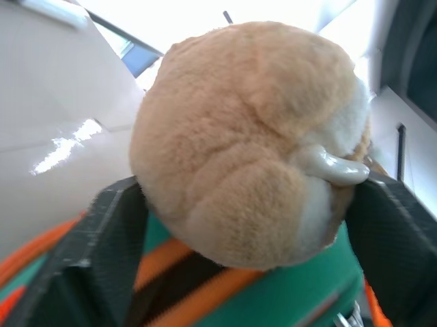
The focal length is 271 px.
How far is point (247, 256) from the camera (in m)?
0.072
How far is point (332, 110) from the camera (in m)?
0.075
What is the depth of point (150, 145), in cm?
8.1
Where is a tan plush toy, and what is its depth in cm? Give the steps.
Location: (249, 143)
Opposite edges: (199, 251), (306, 31)
Span in pixels = sqrt((306 - 199)^2 + (251 - 31)^2) = 245 px
Real span: about 7.1 cm
Depth = focal length * real span / span in pixels = 271 * 7.1 / 245 = 7.9 cm
